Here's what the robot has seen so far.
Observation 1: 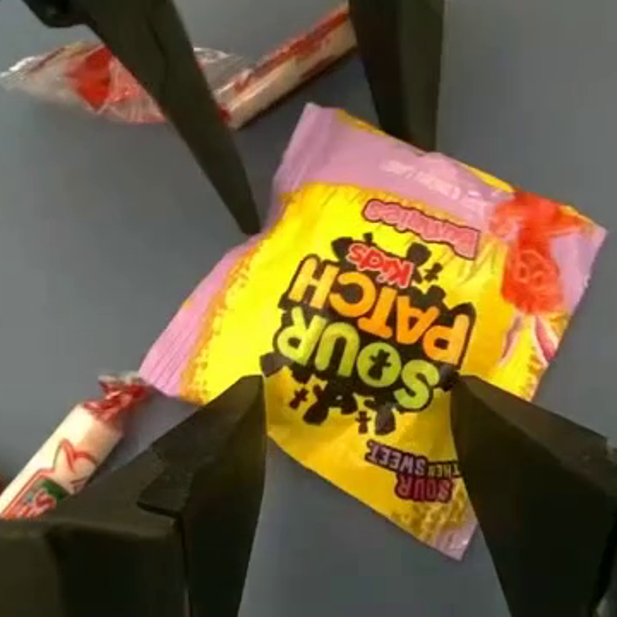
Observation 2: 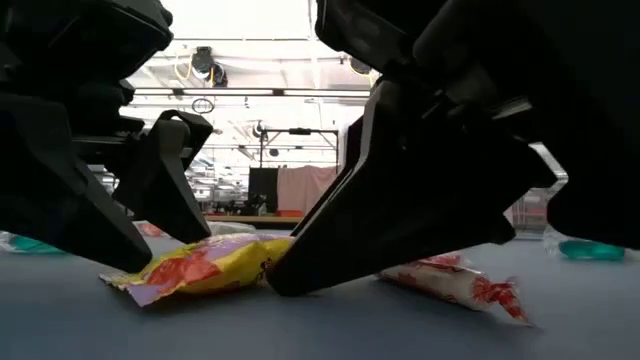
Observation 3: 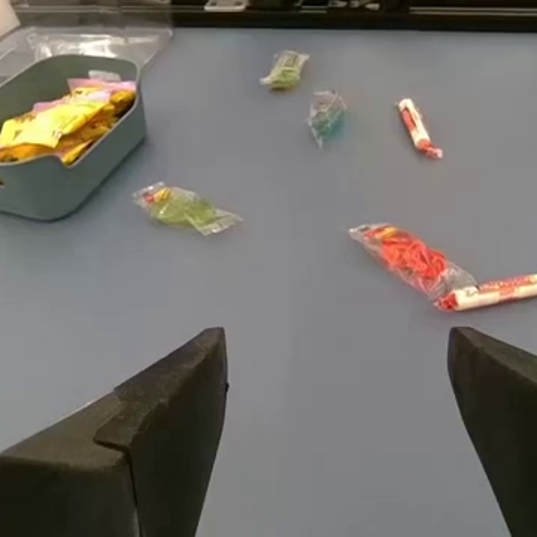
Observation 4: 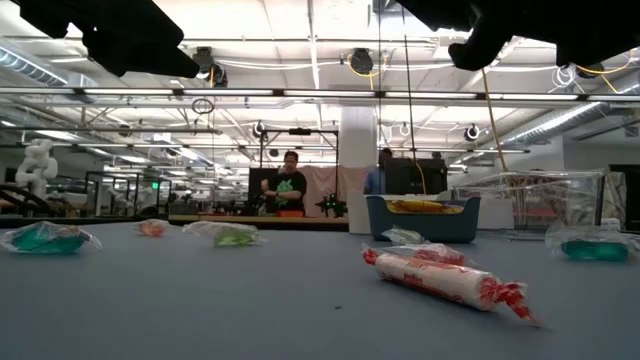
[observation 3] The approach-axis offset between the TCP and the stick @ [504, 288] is 0.161 meters.
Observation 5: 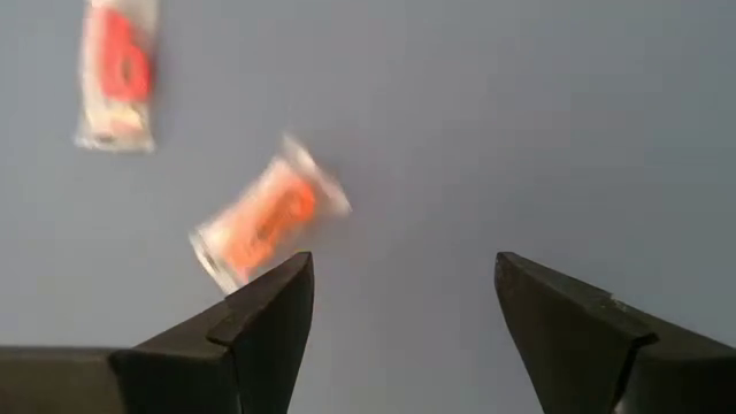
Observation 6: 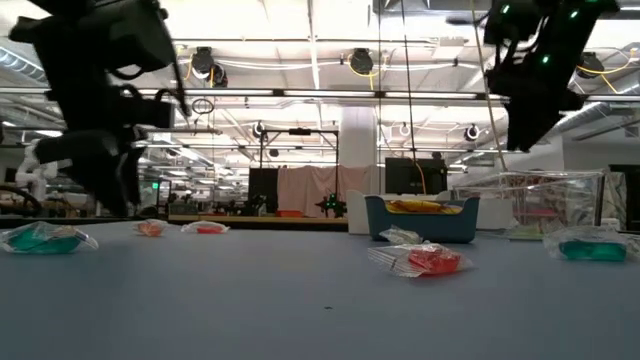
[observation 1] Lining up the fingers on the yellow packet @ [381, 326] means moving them 0.004 meters right and 0.016 meters up.
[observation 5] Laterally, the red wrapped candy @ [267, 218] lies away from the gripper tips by 0.049 meters left.
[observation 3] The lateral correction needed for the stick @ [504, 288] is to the right.
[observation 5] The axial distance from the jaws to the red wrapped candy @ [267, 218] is 0.034 meters.
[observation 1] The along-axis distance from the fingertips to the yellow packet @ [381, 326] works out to 0.005 meters.
